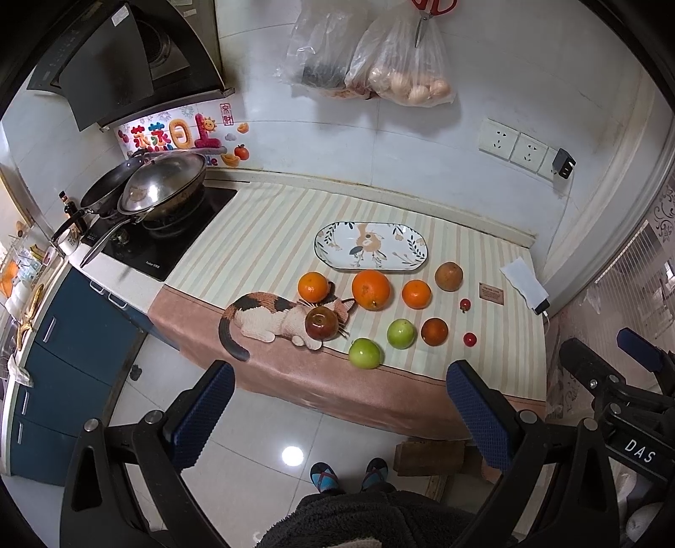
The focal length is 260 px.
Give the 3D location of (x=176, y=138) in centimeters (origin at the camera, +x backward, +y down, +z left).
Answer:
(-72.9, -57.1, 62.8)

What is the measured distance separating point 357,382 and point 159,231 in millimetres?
712

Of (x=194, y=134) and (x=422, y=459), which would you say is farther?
(x=422, y=459)

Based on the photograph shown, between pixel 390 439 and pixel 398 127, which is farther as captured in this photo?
pixel 390 439

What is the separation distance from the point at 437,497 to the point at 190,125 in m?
1.840

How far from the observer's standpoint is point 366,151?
2.085 ft

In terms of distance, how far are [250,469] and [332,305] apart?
979 millimetres

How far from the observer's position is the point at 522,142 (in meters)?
0.441

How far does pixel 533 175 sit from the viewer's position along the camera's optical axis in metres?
0.495

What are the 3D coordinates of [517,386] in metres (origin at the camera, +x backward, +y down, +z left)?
(-0.434, 0.219, -0.388)

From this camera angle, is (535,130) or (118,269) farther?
(118,269)

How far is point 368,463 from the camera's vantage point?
3.212 feet

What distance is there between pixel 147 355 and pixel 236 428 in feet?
2.401

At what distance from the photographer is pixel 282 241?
0.656m

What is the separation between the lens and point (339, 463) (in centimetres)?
97.7

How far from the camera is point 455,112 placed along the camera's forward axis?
1.519ft

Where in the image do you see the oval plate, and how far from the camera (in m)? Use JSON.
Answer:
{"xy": [371, 249], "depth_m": 0.633}

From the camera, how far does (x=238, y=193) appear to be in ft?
2.579
